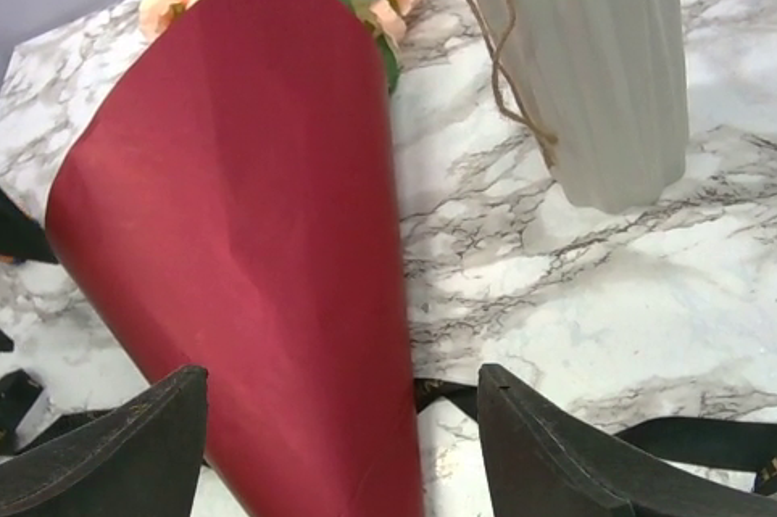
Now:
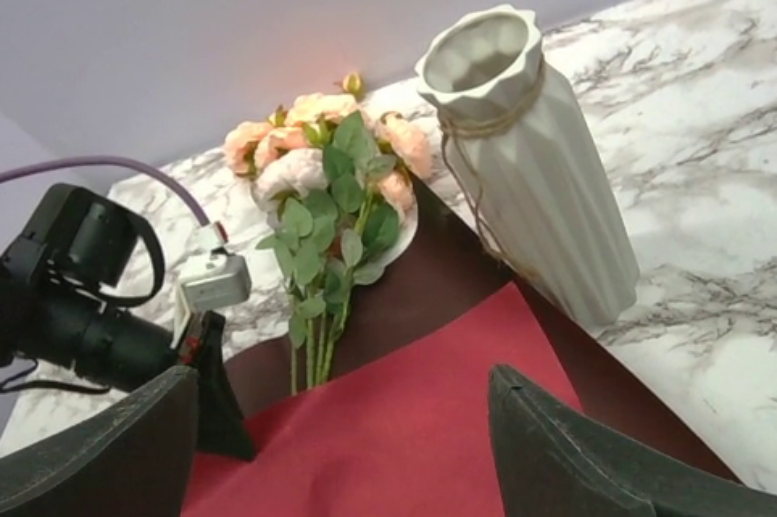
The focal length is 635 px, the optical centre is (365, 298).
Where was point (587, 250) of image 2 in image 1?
[645, 107]
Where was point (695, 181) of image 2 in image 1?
[761, 12]
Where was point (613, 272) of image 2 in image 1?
[667, 137]
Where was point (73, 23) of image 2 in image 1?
out of view
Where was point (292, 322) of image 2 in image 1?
hidden
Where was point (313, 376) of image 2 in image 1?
hidden
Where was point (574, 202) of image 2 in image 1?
[643, 34]
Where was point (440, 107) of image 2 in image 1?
out of view
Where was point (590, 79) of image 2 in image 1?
out of view
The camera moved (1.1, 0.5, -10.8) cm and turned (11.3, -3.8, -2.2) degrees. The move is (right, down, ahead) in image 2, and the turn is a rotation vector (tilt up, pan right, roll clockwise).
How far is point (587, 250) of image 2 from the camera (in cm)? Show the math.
In image 1: (645, 107)
Lens distortion: small
Corrected for the turn = (645, 107) rotated by (-11.3, 3.8, 2.2) degrees = (690, 245)
Parallax in x = 690 − 587 = 103 px
Pixels from centre = 690 − 365 = 325 px
Depth = (focal length × move right − pixels from centre × move ahead) / parallax = (635 × 1.1 − 325 × (-10.8)) / 103 = (698.5 − (-3510)) / 103 = 4208.5 / 103 = 40.9 cm
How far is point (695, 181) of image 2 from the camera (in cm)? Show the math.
In image 1: (761, 12)
Lens distortion: small
Corrected for the turn = (761, 12) rotated by (-11.3, 3.8, 2.2) degrees = (802, 159)
Parallax in x = 802 − 695 = 107 px
Pixels from centre = 802 − 365 = 437 px
Depth = (focal length × move right − pixels from centre × move ahead) / parallax = (635 × 1.1 − 437 × (-10.8)) / 107 = (698.5 − (-4719.6)) / 107 = 5418.1 / 107 = 50.6 cm
